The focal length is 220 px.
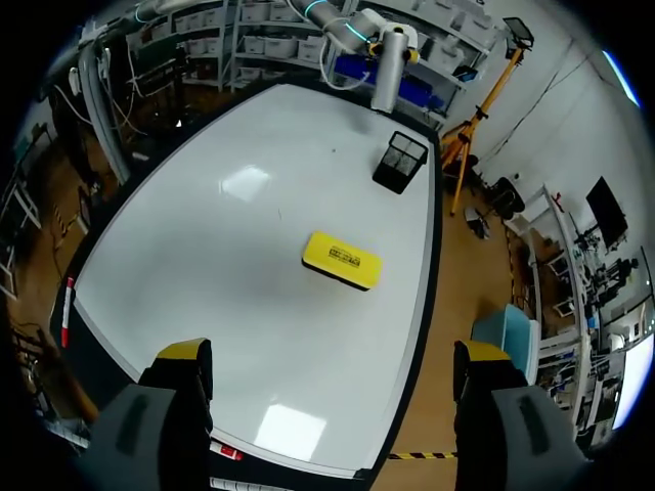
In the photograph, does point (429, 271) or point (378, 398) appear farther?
point (429, 271)

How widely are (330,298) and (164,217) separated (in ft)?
1.02

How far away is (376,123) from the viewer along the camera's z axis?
571 millimetres

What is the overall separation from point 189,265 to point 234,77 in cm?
276.3

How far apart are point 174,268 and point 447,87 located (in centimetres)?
248.9

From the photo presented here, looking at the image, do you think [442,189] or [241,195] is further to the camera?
[442,189]

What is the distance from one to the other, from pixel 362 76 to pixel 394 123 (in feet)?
4.16

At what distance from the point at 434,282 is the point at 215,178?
0.44 m

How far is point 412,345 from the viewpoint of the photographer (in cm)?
28.9

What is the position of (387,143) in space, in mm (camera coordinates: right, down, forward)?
(148, -291, 524)

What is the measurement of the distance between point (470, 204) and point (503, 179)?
657mm

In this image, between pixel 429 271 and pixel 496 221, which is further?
pixel 496 221

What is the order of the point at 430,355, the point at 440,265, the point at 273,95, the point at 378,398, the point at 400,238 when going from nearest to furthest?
the point at 378,398
the point at 400,238
the point at 273,95
the point at 430,355
the point at 440,265

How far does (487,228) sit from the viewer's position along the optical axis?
1.69 m

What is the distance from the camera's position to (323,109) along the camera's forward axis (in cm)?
54.1

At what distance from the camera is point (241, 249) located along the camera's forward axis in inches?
11.69

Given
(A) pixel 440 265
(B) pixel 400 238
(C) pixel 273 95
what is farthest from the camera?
(A) pixel 440 265

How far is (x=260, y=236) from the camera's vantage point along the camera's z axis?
31.3 centimetres

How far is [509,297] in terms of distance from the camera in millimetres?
1444

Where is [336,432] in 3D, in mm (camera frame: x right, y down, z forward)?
(4, 237, 208)

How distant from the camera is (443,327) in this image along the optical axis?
3.893 ft

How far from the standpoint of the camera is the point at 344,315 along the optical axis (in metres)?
0.29

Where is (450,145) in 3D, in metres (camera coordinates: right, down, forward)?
(1.087, -0.967, 1.607)
